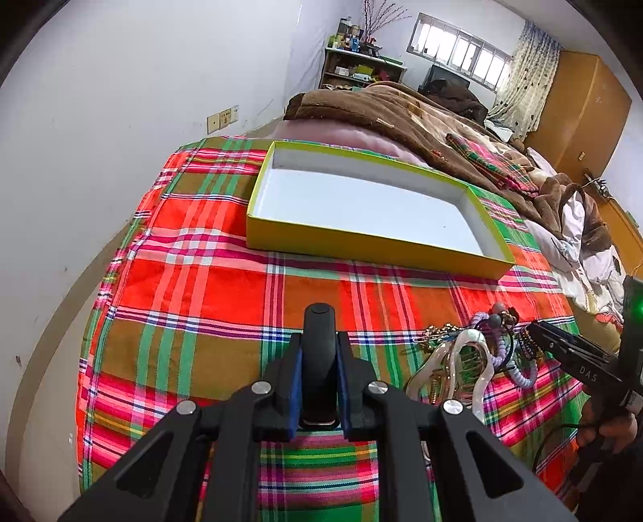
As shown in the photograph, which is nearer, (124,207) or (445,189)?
(445,189)

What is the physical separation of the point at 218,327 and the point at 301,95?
1.839ft

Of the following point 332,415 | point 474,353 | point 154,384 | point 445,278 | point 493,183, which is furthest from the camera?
point 493,183

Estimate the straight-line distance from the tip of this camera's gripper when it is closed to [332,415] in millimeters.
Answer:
45

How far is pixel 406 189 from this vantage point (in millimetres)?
301

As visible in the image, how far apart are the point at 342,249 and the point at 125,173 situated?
0.871 m

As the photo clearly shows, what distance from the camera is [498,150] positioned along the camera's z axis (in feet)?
3.638

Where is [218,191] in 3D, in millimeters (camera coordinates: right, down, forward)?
(-102, -87, 229)

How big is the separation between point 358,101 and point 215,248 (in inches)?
20.94

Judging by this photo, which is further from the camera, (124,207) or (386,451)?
(124,207)

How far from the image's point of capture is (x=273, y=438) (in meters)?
0.062

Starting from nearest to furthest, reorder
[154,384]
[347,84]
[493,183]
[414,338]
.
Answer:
[154,384]
[414,338]
[493,183]
[347,84]

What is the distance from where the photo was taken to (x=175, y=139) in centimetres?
76.2

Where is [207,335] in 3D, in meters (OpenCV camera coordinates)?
(-0.071, 0.038, 0.146)

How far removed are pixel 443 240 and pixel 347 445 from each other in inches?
8.93

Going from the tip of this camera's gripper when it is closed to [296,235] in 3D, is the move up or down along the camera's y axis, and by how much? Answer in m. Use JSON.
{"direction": "up", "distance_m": 0.065}

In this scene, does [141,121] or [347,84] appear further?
[347,84]

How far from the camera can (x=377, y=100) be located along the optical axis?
56.4 centimetres

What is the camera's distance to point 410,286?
0.202 metres

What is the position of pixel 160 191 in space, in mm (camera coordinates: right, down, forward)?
(-173, -93, 220)

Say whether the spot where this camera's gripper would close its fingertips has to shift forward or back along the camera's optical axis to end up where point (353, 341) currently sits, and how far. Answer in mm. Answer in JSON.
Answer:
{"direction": "forward", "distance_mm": 34}

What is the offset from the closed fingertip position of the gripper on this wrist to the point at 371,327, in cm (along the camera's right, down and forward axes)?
(3.9, 0.3, 4.3)

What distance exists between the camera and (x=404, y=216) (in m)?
0.261

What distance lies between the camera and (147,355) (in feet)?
0.414

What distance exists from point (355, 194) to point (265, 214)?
110 millimetres

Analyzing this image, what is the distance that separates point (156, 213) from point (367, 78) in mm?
2337

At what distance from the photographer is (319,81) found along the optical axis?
1.761 metres
